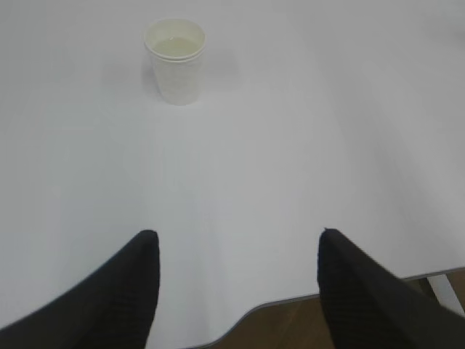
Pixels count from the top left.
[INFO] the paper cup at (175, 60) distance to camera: 393 millimeters
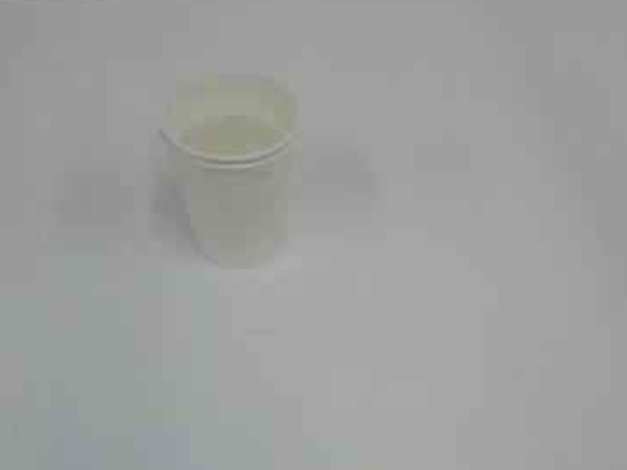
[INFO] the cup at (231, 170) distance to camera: 413 millimeters
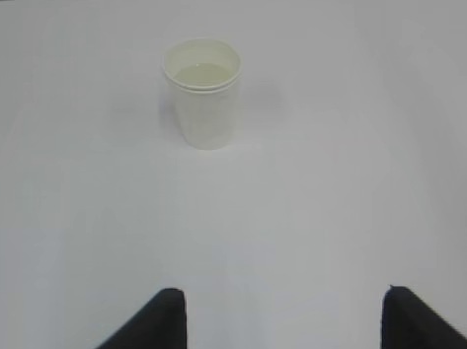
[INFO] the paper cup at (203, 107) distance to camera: 429 millimeters
